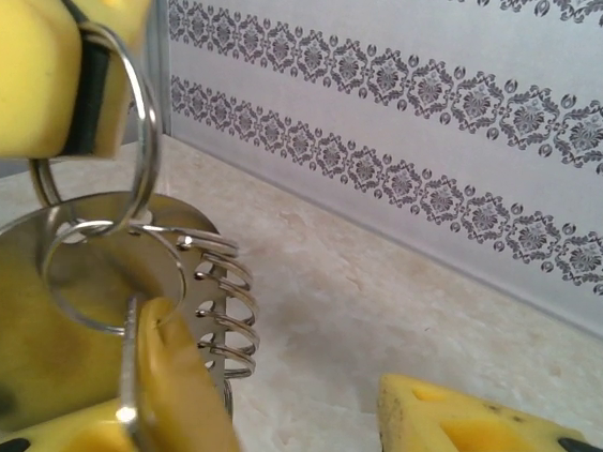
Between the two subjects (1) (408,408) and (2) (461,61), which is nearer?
(1) (408,408)

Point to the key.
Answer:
(180, 403)

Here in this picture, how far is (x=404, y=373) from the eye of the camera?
40.7cm

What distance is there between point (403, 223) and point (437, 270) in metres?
0.094

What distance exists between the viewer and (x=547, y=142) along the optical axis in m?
0.478

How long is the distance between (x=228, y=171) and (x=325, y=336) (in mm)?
385

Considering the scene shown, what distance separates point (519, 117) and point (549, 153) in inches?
2.09

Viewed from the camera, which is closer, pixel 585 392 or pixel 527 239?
pixel 585 392

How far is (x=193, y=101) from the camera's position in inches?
31.16

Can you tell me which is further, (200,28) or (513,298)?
(200,28)

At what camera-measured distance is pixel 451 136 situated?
53.9 centimetres

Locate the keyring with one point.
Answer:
(110, 258)

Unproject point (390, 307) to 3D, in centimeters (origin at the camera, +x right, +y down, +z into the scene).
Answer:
(10.2, 9.4, 48.4)

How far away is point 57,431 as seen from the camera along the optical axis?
0.214ft

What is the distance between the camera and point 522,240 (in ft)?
1.739

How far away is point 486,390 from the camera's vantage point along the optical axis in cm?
40.3

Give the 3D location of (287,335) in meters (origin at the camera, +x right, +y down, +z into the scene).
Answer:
(-0.014, 0.112, 0.428)

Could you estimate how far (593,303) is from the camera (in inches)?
19.90

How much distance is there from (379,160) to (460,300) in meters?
0.223
